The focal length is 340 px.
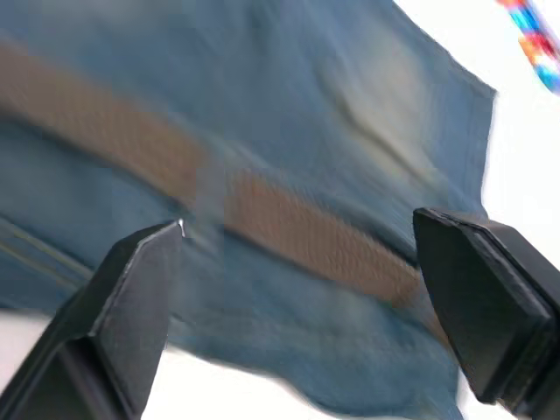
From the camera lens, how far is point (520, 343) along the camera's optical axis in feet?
0.199

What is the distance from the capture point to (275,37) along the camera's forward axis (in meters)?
0.252

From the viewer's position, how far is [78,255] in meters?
0.154

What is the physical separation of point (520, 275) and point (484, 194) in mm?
345

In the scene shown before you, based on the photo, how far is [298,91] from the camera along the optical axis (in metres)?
0.253

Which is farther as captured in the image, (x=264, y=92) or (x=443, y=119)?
(x=443, y=119)

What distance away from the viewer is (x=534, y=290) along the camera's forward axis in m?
0.061

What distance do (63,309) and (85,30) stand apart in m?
0.181

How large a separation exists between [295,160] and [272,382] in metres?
0.139

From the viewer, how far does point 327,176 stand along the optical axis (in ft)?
0.811

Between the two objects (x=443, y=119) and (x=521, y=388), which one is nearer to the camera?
(x=521, y=388)

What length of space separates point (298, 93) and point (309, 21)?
0.073m

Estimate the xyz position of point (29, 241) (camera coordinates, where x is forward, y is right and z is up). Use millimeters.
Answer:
(147, -109, -15)

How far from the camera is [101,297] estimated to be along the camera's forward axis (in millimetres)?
64

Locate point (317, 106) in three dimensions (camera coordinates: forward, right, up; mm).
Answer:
(260, 29, 76)

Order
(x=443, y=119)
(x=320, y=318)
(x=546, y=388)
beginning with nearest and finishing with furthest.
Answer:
(x=546, y=388) < (x=320, y=318) < (x=443, y=119)

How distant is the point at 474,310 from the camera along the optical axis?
71mm

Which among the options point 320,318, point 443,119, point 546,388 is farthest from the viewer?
point 443,119

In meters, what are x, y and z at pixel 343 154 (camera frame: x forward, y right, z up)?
(0.261, 0.049, 0.040)

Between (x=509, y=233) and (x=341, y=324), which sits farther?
(x=341, y=324)

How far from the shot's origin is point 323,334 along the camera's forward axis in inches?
8.16

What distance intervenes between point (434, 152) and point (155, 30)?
26.4cm

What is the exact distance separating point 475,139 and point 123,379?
16.30 inches
